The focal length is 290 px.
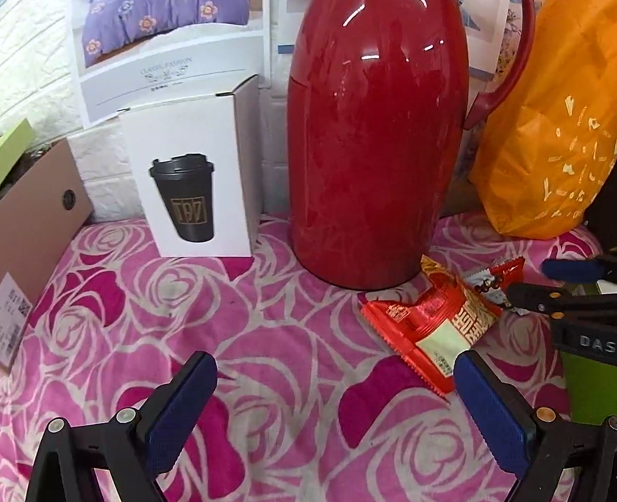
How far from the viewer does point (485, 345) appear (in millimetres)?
190

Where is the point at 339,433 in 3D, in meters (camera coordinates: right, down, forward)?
(0.017, 0.112, 0.155)

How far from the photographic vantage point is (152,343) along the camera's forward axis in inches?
7.54

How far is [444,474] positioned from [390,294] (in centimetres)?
14.9

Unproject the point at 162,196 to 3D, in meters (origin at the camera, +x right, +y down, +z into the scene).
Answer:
(-0.122, -0.046, 0.218)

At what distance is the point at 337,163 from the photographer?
0.185 meters

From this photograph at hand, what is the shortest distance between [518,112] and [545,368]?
20.9cm

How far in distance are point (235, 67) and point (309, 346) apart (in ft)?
0.824

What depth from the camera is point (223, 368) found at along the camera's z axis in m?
0.184

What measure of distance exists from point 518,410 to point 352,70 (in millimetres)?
176

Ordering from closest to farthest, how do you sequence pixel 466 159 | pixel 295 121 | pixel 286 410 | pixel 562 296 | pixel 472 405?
1. pixel 472 405
2. pixel 562 296
3. pixel 286 410
4. pixel 295 121
5. pixel 466 159

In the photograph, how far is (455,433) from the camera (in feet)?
0.486

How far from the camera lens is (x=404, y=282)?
0.244 meters

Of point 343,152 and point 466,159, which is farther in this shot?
point 466,159

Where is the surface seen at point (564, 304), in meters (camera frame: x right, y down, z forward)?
(0.143, 0.028, 0.115)

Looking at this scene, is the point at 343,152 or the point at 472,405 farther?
the point at 343,152

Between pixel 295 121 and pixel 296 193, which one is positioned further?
pixel 296 193

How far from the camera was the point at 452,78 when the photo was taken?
0.477 ft

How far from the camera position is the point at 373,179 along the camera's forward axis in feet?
0.622

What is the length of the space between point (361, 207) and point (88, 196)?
0.373 m

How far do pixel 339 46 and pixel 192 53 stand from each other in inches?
6.50

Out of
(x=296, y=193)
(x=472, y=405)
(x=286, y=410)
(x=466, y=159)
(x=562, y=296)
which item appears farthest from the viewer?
(x=466, y=159)

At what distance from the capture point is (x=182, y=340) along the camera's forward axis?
0.635ft
